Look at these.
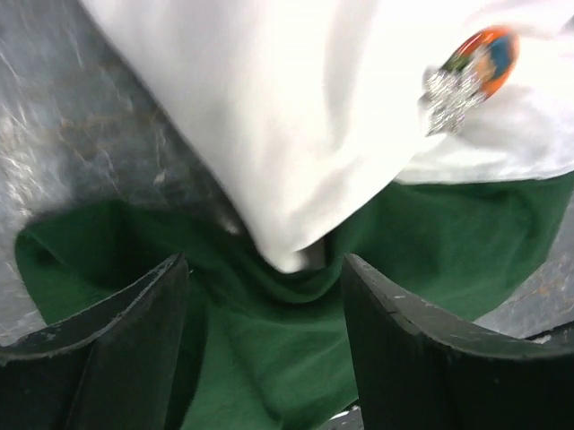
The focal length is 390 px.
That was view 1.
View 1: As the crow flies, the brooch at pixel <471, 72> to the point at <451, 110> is 0.9 inches.
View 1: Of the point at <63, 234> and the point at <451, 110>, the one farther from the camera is the point at <451, 110>.
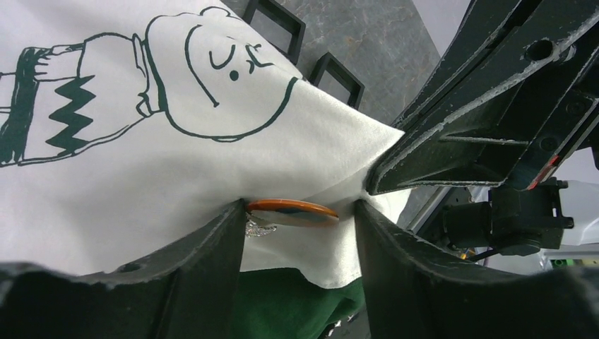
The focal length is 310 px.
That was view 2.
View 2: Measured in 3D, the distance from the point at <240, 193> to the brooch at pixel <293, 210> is 1.1 inches.
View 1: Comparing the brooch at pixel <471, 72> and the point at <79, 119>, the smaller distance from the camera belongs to the point at <79, 119>.
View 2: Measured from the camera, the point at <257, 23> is 13.6 inches away.
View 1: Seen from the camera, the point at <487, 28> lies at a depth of 7.7 inches.
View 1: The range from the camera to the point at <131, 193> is 6.5 inches.
